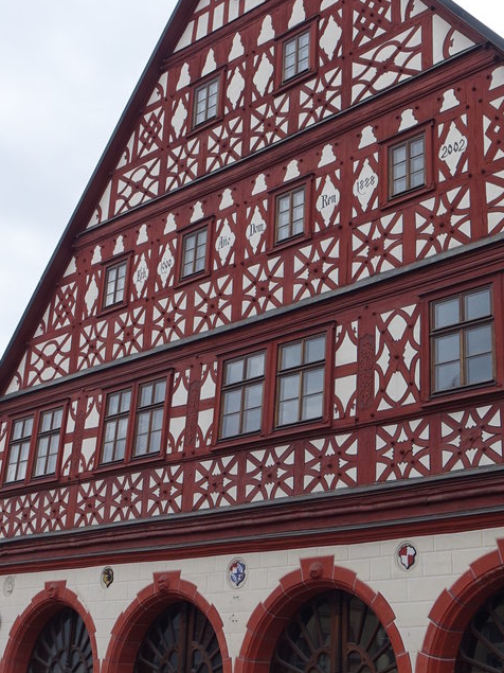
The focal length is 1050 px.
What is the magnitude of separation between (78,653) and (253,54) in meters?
10.9

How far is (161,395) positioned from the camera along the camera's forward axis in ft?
58.4

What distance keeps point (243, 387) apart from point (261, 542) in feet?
8.35

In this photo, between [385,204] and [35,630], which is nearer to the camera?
[385,204]

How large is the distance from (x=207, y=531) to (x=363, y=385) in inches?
142

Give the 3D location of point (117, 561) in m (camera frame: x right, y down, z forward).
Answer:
(-2.21, 3.69, 17.46)

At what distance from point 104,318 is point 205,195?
10.5 feet

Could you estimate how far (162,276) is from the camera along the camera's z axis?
1872cm

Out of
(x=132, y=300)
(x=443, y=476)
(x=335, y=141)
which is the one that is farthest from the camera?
(x=132, y=300)

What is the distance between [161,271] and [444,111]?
20.9 feet

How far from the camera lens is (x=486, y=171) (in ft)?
44.7

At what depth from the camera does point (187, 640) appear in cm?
1642

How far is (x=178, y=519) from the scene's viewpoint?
53.6ft

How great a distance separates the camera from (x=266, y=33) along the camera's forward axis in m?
18.3

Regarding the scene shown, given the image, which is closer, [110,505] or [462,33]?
[462,33]

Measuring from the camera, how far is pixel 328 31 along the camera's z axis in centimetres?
1693

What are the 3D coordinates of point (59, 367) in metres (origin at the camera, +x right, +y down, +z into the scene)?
(-3.67, 0.59, 20.46)

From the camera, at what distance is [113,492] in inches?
708

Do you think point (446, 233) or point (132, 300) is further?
point (132, 300)

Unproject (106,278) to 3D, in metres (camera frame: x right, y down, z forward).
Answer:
(-2.75, -1.11, 20.15)

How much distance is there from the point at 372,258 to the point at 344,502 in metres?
3.48

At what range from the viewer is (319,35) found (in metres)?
17.1

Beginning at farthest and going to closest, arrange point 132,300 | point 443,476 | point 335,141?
point 132,300
point 335,141
point 443,476
